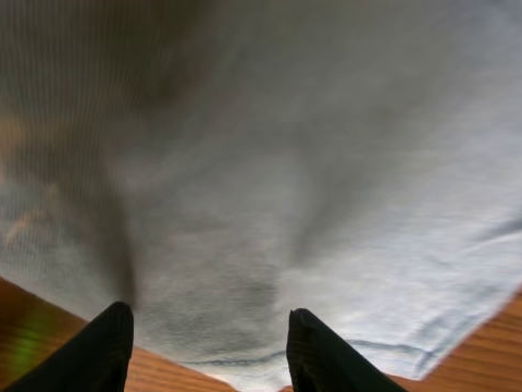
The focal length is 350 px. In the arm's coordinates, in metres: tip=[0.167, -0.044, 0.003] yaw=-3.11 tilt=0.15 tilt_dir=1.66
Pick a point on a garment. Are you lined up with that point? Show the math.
Garment: at (223, 162)
Where the gripper would land: (210, 273)
Gap right in the picture: about 0.002 m
Gap up in the picture: about 0.040 m
Picture right, in the arm's axes = (cos(yaw), sin(yaw)) = (cos(-3.11), sin(-3.11)) = (-1.000, -0.032)
Picture up, in the arm's axes = (-sin(yaw), cos(yaw)) = (0.032, -1.000)
Move = gap right * picture right + gap up * picture up = 0.002 * (-1.000, -0.032) + 0.040 * (0.032, -1.000) = (-0.001, -0.040) m
New position = tip + move = (0.167, -0.044) + (-0.001, -0.040) = (0.166, -0.084) m
Length of the move = sqrt((-0.001)^2 + (-0.040)^2) = 0.040 m
Lined up (within 0.02 m)? 0.040 >= 0.02, so no
